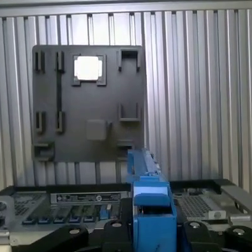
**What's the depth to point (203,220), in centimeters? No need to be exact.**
The camera is 33 centimeters from point (203,220).

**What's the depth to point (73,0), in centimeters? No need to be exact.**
The camera is 47 centimeters from point (73,0).

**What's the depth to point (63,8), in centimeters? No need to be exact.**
The camera is 47 centimeters from point (63,8).

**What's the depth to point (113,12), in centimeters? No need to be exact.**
The camera is 47 centimeters from point (113,12).

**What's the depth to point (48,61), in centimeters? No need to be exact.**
The camera is 46 centimeters from point (48,61).

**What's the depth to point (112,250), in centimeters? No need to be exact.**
The camera is 9 centimeters from point (112,250).

